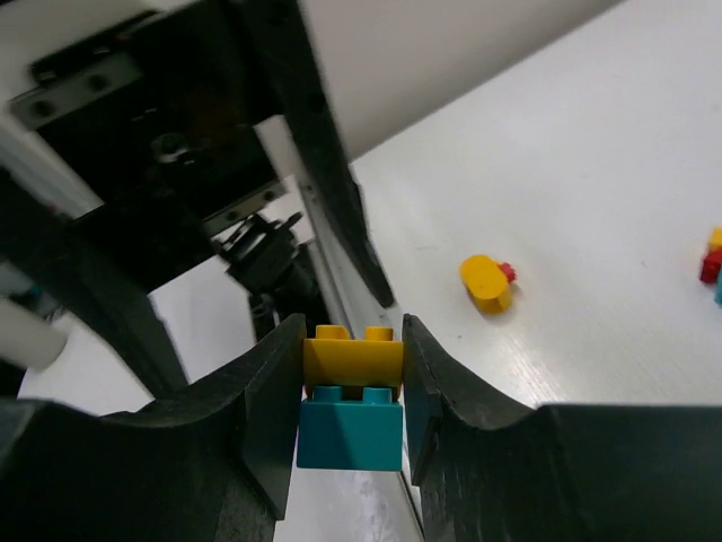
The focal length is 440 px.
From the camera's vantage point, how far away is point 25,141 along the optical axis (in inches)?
24.29

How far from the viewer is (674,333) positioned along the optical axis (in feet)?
1.263

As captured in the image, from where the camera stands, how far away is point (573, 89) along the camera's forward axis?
2.076 ft

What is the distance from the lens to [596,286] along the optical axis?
0.441m

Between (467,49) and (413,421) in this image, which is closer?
(413,421)

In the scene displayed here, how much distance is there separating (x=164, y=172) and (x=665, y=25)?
0.746 m

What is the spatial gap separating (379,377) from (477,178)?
51.4 cm

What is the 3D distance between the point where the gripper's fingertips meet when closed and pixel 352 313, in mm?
417

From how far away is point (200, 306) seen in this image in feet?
2.285

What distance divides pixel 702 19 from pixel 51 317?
4.009ft

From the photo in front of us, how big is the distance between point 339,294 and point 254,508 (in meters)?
0.510

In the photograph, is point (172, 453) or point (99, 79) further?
point (99, 79)

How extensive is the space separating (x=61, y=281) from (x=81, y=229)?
0.081 ft

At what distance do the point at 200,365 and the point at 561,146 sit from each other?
0.572 m

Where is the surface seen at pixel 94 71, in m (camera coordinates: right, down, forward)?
(-0.095, -0.067, 0.150)

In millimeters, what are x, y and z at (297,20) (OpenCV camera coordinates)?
(-25, -85, 151)

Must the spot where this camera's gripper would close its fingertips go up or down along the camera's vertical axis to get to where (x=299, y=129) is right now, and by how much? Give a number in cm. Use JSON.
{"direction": "up", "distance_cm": 7.0}

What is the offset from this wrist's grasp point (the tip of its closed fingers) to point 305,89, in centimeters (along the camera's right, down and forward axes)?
(-1.8, -8.3, 1.0)

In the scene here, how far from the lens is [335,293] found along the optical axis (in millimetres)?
598

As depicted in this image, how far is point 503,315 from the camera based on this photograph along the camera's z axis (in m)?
0.466

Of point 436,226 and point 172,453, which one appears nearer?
point 172,453

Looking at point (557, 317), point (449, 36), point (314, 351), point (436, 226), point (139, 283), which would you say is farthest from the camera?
point (449, 36)

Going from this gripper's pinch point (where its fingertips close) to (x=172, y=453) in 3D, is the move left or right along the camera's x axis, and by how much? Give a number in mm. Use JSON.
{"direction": "left", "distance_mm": 18}

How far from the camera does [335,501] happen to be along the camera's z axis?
41.7cm

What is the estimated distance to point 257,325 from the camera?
2.011 feet

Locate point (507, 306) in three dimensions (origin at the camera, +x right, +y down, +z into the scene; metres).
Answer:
(0.143, 0.041, 0.466)

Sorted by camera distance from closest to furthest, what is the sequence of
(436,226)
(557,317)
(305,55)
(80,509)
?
1. (80,509)
2. (305,55)
3. (557,317)
4. (436,226)
